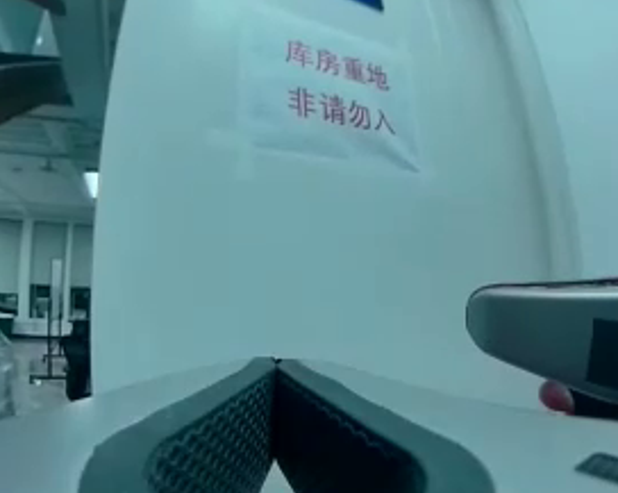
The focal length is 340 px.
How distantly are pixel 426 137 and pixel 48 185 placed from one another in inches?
135.90

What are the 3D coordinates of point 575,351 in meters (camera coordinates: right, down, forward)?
(0.073, 0.030, 0.083)

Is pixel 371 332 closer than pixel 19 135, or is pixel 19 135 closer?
pixel 371 332

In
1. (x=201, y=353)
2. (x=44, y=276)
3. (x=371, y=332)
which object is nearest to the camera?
(x=201, y=353)

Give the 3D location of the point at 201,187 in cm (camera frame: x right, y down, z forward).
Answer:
(-11.2, -6.0, 33.9)

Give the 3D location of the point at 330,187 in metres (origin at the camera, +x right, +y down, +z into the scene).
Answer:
(0.028, -0.073, 0.423)

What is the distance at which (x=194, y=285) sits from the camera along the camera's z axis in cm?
33.1

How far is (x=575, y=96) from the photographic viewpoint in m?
0.625

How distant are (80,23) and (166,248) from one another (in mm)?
1463

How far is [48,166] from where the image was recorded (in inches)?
99.99

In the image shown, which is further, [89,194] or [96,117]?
[89,194]

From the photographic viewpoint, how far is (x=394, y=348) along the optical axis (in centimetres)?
45.6

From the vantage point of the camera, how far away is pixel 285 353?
376mm

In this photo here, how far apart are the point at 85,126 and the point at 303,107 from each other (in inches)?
95.70

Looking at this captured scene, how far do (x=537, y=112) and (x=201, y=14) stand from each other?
30.18 inches

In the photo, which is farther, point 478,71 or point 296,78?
point 478,71

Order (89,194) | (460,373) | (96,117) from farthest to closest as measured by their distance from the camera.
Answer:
(89,194)
(96,117)
(460,373)

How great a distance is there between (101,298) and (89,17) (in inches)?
56.93

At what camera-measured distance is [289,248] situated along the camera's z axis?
15.29 inches

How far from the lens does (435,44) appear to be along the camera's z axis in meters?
0.582

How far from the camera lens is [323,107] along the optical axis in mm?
427

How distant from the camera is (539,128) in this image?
2.319 feet

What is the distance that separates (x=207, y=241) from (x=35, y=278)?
4.216 metres
